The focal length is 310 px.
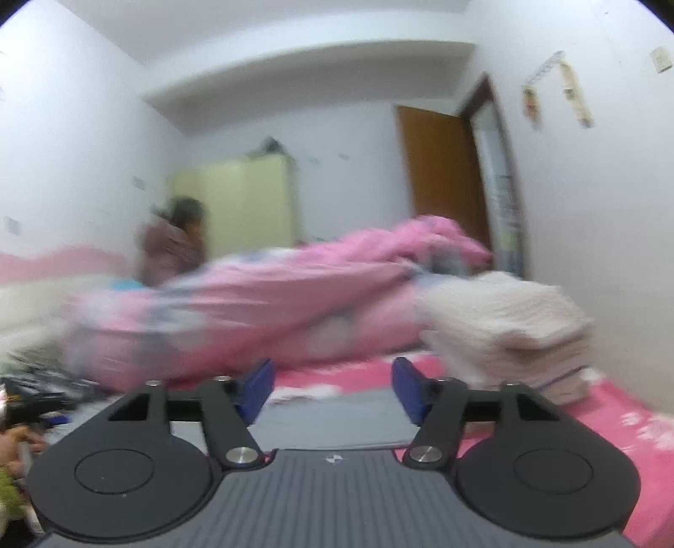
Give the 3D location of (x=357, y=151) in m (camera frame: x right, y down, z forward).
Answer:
(0.205, -1.238, 2.631)

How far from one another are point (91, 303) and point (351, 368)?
2.842 feet

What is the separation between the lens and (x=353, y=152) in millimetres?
2636

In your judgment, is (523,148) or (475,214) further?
(475,214)

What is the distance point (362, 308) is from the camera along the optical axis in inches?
34.44

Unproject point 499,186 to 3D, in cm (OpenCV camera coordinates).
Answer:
(144.1, -90.0, 238.7)

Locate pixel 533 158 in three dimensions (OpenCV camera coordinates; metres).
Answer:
(1.190, -0.784, 1.499)

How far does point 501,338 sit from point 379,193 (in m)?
2.476

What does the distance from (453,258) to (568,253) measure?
92.4 centimetres

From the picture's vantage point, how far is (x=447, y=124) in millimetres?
2371

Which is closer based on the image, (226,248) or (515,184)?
(515,184)

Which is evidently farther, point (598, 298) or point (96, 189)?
point (96, 189)

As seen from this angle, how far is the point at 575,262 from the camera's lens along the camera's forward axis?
4.216ft

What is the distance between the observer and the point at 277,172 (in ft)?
7.502

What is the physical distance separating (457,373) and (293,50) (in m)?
2.506

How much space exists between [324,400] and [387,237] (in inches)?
21.53

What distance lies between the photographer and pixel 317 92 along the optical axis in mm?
2539

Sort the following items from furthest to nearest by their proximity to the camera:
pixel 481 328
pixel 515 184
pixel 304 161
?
pixel 304 161
pixel 515 184
pixel 481 328

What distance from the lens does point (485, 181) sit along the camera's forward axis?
2473mm

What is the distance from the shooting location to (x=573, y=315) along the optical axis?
38.9 centimetres

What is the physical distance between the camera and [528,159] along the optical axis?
5.092 ft

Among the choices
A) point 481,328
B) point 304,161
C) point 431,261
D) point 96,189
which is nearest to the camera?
point 481,328
